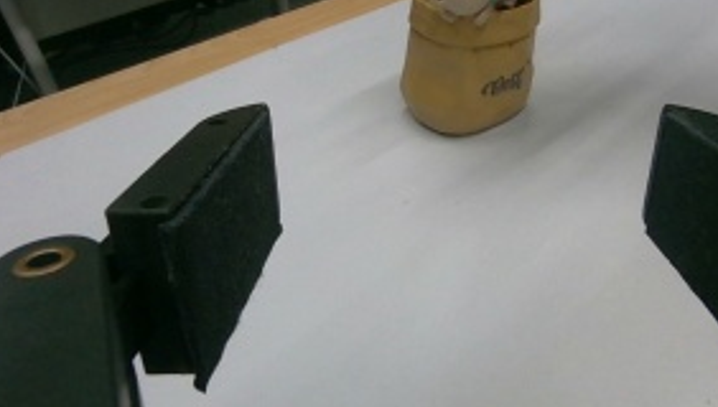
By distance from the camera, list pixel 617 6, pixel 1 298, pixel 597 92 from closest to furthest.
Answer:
pixel 1 298, pixel 597 92, pixel 617 6

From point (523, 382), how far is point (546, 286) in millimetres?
51

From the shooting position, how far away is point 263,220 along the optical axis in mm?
105

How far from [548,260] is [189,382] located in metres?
0.16

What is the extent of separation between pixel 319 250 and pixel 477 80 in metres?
0.13

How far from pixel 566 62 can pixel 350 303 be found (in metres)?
0.26

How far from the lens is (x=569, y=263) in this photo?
25.2 centimetres

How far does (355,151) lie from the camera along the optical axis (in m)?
0.34

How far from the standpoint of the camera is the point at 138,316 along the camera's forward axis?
0.08m

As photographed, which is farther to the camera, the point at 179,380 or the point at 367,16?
the point at 367,16

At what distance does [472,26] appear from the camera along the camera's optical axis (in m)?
0.29

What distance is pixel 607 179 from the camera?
0.963 feet

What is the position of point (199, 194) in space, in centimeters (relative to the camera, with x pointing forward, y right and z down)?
(8.2, -2.2, -0.1)

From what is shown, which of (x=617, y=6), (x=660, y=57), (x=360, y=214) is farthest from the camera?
(x=617, y=6)

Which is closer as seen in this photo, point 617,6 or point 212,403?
point 212,403

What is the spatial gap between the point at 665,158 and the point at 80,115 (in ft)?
1.40

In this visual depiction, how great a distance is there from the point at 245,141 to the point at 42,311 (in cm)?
4.1

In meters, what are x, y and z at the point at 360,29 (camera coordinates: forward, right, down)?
(0.469, 0.002, -0.150)

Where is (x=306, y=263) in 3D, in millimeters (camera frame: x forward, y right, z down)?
(273, -24, 28)

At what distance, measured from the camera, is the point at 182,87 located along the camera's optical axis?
41.7 centimetres

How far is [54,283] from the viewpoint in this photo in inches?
2.78

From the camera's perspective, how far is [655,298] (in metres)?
0.23

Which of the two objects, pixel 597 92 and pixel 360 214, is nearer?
pixel 360 214
